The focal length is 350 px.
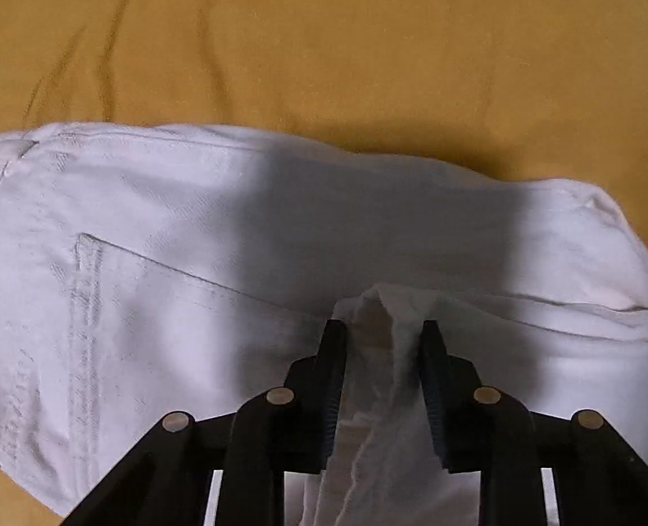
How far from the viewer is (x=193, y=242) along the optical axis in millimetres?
148

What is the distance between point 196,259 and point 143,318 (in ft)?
0.14

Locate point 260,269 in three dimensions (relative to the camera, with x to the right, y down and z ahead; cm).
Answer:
(-2.7, 0.3, 14.7)

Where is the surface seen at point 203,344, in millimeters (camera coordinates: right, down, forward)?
(-54, 36, 146)

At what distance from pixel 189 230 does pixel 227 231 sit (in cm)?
1.9

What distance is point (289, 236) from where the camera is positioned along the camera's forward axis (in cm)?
14.6

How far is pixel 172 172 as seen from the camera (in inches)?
5.72

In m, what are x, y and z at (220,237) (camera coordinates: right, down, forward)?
(-0.045, -0.010, 0.146)

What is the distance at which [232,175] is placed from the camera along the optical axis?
5.61 inches

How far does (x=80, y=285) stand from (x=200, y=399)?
0.09m

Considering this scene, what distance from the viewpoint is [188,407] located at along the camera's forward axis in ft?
0.47

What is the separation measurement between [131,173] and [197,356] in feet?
0.30

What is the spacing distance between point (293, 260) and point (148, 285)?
0.237 feet

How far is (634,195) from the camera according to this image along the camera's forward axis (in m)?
0.15

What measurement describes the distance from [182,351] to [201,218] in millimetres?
60

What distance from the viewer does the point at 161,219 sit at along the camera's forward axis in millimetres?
150

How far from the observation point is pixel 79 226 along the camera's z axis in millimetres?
154

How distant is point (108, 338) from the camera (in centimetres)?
15.4
